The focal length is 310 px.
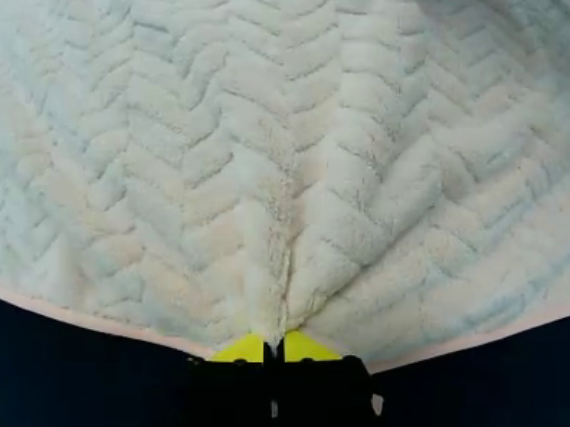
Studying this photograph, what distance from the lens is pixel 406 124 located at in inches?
4.08

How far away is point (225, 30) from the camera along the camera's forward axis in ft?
0.37

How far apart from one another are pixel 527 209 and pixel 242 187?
125mm

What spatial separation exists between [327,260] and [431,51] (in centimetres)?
9.7

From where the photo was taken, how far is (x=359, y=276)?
0.334 ft

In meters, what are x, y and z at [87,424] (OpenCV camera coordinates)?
(-0.103, 0.113, 0.106)

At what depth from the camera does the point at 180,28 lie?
0.11 meters

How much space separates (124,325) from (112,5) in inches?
6.24

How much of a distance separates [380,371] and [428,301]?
33mm

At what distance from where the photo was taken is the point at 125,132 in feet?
0.35

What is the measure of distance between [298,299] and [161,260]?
0.05 metres

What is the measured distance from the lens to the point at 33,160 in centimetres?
11.1

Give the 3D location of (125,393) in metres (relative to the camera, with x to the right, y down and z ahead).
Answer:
(-0.073, 0.085, 0.110)

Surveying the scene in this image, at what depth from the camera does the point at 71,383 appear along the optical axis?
0.365 feet

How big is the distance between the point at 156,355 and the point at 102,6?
0.580 feet

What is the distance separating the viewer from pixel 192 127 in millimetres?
106

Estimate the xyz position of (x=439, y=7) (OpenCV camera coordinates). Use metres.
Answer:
(0.073, -0.094, 0.104)

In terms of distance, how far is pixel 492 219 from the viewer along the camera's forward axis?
0.347ft
